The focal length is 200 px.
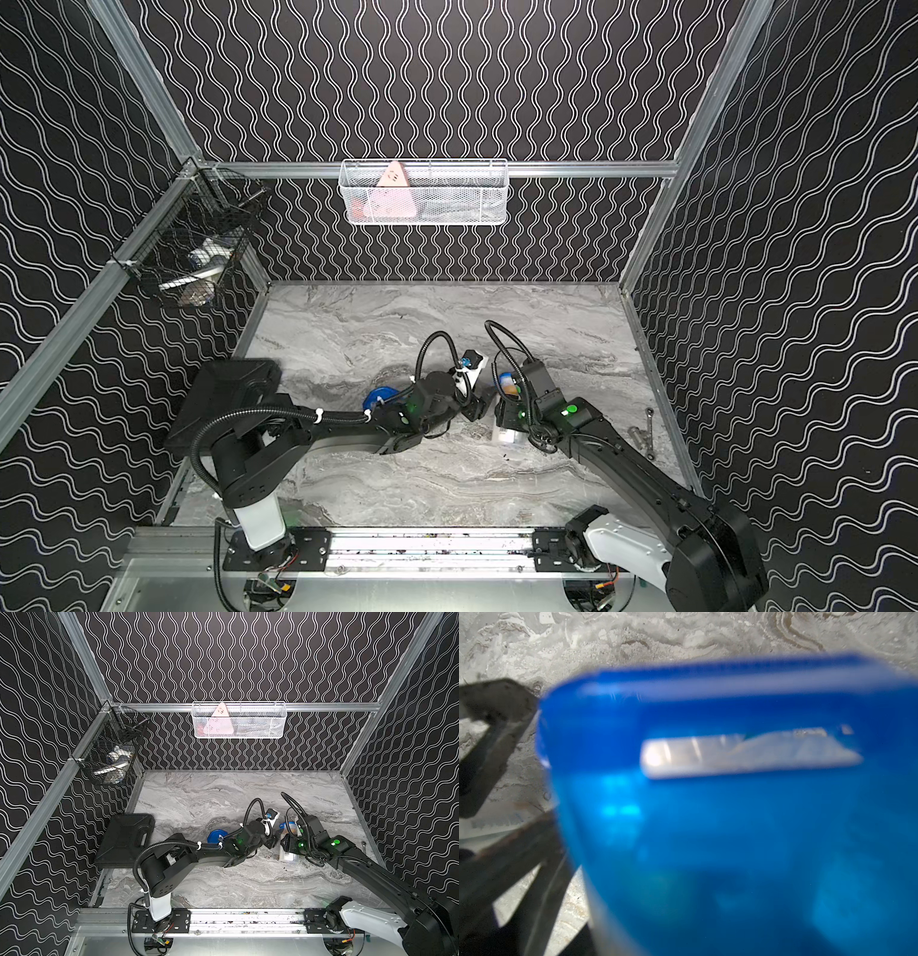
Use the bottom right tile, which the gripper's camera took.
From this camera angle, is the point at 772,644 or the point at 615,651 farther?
the point at 615,651

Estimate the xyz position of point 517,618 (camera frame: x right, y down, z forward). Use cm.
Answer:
(-25.7, -23.3, 30.8)

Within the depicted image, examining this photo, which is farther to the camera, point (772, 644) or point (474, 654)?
point (474, 654)

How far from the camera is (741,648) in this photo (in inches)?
7.60

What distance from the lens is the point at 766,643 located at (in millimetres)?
185

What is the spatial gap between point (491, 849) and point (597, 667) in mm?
246

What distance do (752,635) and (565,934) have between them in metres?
0.362

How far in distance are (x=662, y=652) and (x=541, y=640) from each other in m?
0.198

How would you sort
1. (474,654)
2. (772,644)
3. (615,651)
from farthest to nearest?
(474,654) > (615,651) > (772,644)

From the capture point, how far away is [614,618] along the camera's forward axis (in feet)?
0.812

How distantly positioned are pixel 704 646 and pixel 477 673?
1.256ft

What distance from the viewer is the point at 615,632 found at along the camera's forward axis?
24.6 centimetres

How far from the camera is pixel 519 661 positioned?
0.304 m

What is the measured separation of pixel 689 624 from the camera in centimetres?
21.3

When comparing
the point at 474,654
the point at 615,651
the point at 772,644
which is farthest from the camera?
the point at 474,654

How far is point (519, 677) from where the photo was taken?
30.2 centimetres

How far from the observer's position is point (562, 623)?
0.907 feet

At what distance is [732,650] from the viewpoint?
0.643ft

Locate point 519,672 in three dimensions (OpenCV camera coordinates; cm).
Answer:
(-24.8, -15.4, 30.3)

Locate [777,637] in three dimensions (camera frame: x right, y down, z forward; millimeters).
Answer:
(84, -129, 182)

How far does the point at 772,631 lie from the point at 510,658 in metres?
0.374

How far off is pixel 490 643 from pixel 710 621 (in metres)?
0.364
